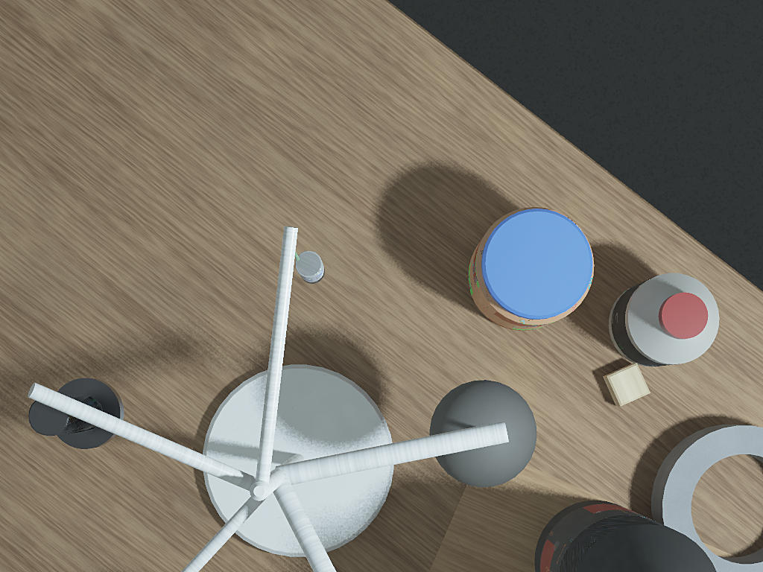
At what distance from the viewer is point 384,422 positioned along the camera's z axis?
3.953 ft

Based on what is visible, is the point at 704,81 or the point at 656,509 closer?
the point at 656,509

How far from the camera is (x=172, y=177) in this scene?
1229mm

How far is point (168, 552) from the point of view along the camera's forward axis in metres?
1.211

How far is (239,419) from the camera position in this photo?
3.948 feet

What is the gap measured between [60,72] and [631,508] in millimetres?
523

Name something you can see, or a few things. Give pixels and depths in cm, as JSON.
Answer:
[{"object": "bottle", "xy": [664, 321], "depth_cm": 108.6}, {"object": "ball", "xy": [483, 410], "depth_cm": 101.8}]

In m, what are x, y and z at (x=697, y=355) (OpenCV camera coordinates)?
(0.211, 0.047, 1.124)

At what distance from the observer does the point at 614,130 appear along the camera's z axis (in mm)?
1911

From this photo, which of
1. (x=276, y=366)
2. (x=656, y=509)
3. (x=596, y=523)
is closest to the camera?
(x=276, y=366)

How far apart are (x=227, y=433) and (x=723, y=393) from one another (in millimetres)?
359

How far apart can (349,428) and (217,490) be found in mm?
104

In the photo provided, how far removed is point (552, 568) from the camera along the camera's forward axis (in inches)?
42.96

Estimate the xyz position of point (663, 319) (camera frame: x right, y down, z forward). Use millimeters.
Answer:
(182, 22, 1086)

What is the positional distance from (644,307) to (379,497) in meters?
0.237

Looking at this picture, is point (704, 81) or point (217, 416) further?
point (704, 81)

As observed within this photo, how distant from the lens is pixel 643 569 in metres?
0.941

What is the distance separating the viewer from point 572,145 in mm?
1232
